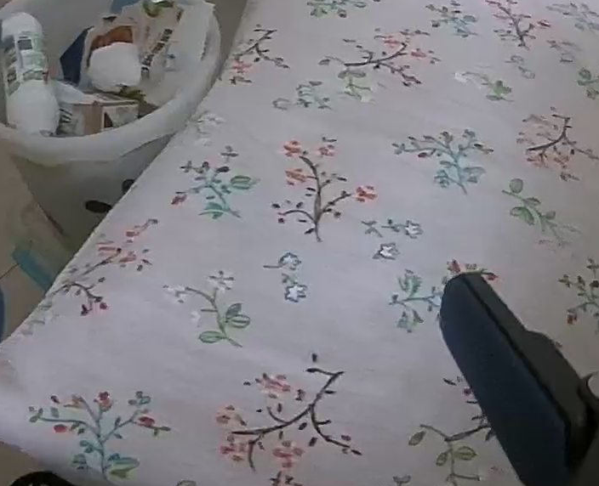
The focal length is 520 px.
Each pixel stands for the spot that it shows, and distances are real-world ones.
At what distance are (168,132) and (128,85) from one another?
0.054m

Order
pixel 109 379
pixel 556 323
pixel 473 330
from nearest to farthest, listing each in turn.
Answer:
pixel 473 330 < pixel 109 379 < pixel 556 323

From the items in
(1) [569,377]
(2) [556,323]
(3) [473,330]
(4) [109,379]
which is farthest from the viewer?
(2) [556,323]

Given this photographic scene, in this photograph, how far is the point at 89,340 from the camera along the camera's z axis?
20.6 cm

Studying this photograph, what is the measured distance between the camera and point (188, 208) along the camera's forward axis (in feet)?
0.796

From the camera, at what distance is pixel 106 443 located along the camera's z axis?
0.607 ft

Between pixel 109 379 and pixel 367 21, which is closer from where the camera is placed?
pixel 109 379

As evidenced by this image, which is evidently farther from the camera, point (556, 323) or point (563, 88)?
point (563, 88)

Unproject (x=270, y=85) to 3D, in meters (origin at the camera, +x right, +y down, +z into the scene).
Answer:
(-0.016, -0.089, 0.288)

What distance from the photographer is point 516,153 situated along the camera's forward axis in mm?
276

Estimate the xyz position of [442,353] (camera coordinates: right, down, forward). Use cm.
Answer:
(6.2, 4.9, 21.7)

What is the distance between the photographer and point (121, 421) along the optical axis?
0.624 ft

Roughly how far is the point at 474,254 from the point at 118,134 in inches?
7.94

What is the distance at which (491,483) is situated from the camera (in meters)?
0.187

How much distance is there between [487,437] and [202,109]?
22.1cm

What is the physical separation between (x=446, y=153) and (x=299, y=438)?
16.4cm

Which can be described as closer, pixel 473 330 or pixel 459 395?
pixel 473 330

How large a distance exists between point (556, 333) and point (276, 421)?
0.431 feet

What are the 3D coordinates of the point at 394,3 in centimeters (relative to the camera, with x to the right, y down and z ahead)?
(7.1, -16.5, 33.9)

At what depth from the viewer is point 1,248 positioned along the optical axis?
0.560m

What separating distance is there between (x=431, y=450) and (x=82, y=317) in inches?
6.11

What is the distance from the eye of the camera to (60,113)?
319mm

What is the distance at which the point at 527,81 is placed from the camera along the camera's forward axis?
30.6 cm
